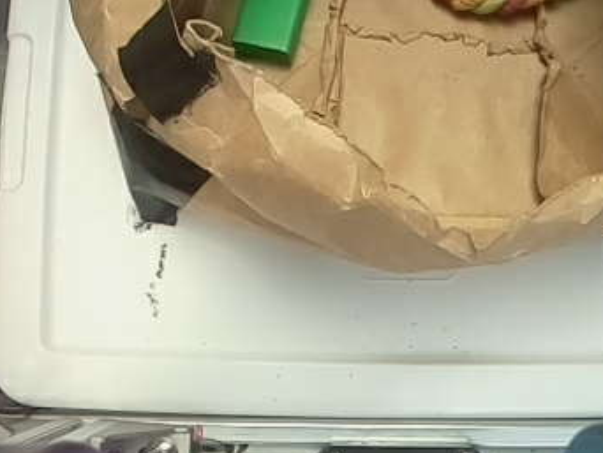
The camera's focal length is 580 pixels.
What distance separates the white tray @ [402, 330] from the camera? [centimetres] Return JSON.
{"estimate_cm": 27.5}
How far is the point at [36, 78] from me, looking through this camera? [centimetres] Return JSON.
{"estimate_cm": 30.1}
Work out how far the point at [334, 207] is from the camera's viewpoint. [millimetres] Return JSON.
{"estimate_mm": 166}
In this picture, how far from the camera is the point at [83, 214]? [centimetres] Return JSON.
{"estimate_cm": 29.2}
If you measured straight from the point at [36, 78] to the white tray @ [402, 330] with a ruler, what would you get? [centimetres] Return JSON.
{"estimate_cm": 22.3}
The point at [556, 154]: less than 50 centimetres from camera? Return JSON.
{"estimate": true}
